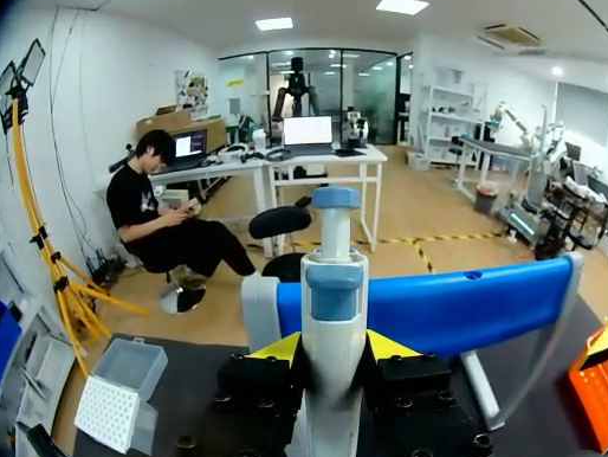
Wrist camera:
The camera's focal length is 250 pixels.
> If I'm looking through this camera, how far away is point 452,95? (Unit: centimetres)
345 cm
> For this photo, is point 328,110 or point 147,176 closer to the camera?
Point 147,176
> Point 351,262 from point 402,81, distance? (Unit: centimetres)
594 cm
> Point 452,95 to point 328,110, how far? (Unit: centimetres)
265 cm
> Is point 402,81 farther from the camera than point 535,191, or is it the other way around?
Point 402,81
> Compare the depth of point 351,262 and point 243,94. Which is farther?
Point 243,94
